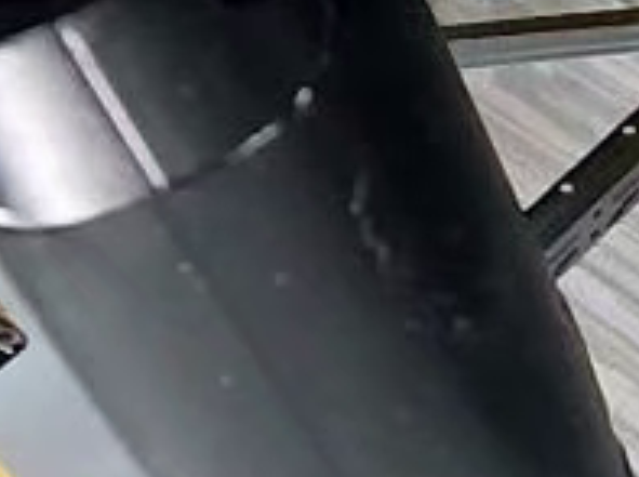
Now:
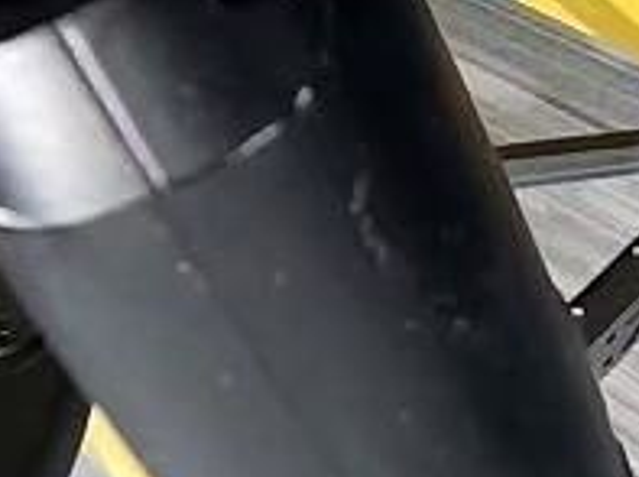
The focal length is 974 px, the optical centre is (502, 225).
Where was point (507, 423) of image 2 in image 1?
on the gripper
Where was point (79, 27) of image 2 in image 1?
on the gripper
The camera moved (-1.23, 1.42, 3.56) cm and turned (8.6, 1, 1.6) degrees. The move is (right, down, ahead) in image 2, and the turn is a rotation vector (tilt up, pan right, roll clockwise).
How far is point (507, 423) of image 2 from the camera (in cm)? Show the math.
Match in image 1: it moves with the camera, so can't triangulate
Depth ~ 8.4 cm
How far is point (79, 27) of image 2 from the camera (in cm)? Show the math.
Match in image 1: it moves with the camera, so can't triangulate
Depth ~ 5.6 cm
